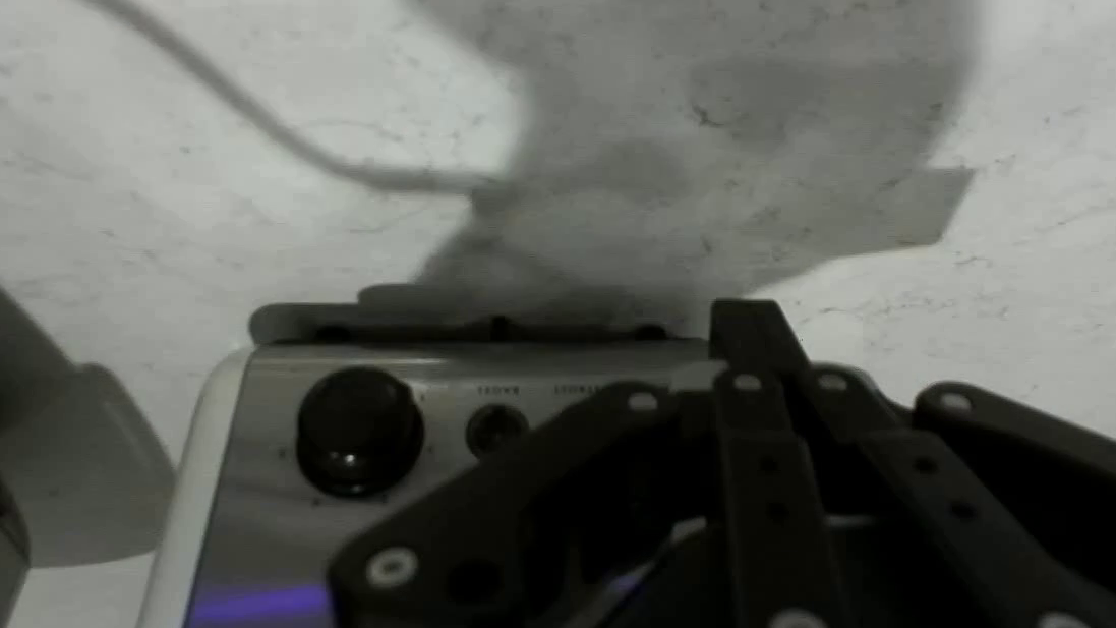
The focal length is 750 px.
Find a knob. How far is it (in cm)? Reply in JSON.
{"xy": [359, 430], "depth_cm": 16.4}
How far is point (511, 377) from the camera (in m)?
0.190
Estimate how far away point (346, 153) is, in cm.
17.2
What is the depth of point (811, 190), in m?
0.197
